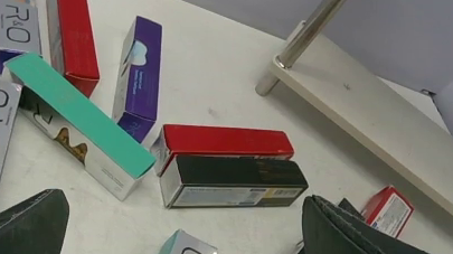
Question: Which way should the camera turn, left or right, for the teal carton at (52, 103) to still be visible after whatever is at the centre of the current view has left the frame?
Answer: left

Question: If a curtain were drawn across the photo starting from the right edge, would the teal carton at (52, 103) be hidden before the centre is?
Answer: no

